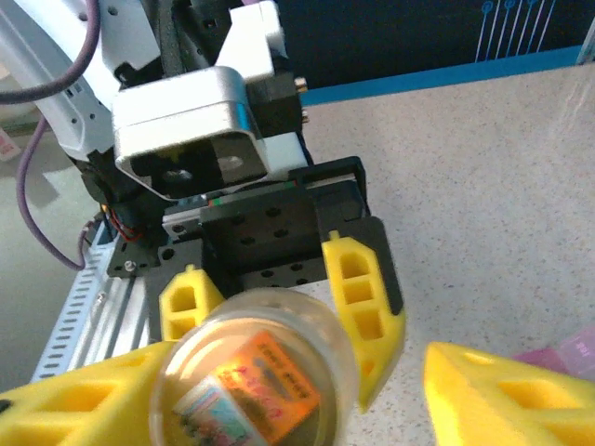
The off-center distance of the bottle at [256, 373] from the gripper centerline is 1 cm to the left.
